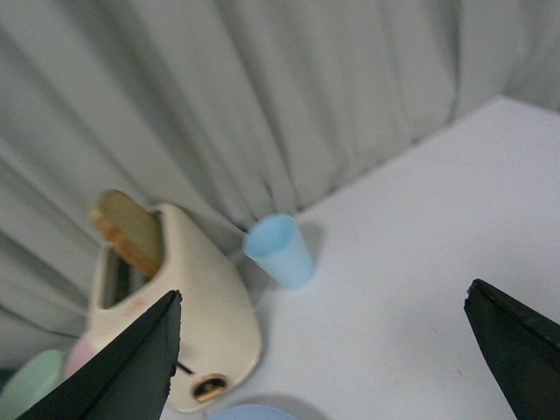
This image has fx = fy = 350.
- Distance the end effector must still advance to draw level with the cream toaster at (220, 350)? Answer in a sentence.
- In the gripper's forward direction, the gap from the tips to the cream toaster at (220, 350) measures 16.9 centimeters.
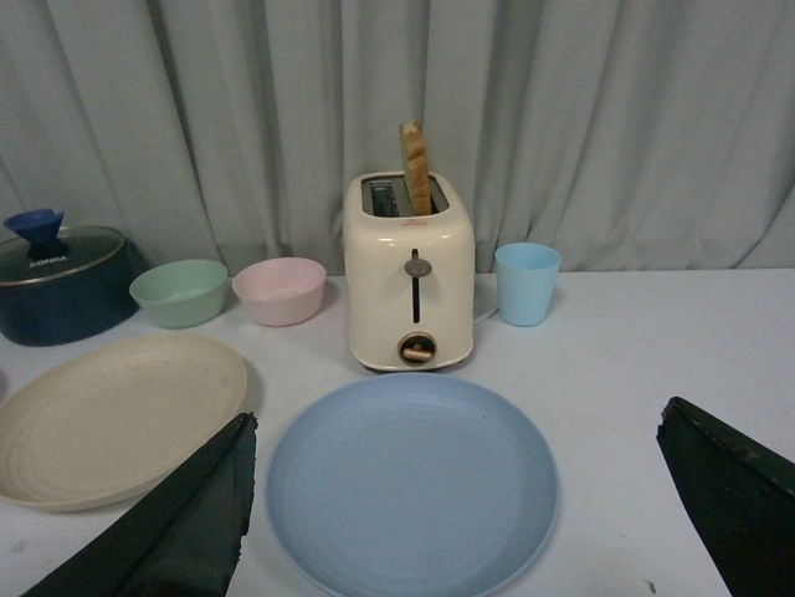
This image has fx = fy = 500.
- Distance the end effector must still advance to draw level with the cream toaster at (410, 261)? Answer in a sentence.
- In the gripper's forward direction, the gap from the tips to the cream toaster at (410, 261) measures 32.6 centimeters.
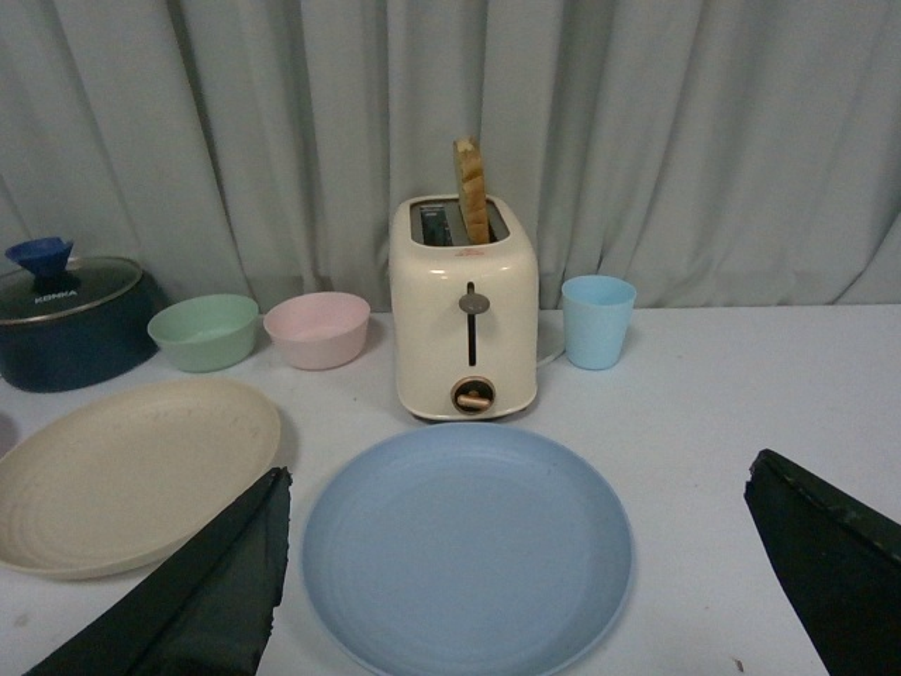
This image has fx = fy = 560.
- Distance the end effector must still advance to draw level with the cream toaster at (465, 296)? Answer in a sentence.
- In the gripper's forward direction, the gap from the tips to the cream toaster at (465, 296) measures 32.6 centimeters.
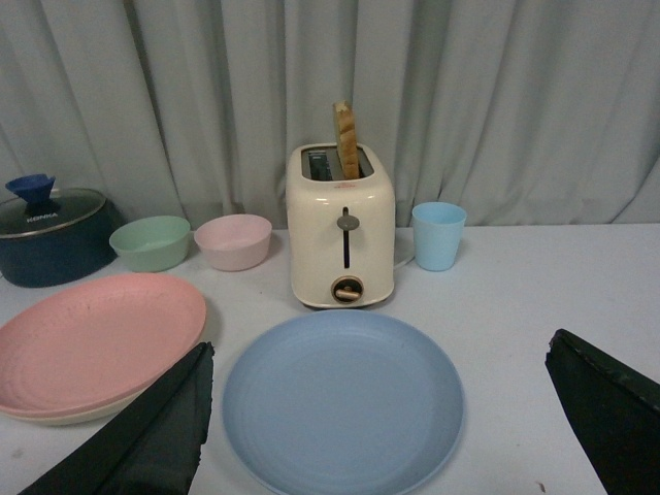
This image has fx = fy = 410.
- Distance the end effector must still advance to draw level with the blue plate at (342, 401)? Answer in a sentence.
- In the gripper's forward direction, the gap from the tips to the blue plate at (342, 401) measures 19.3 centimeters.
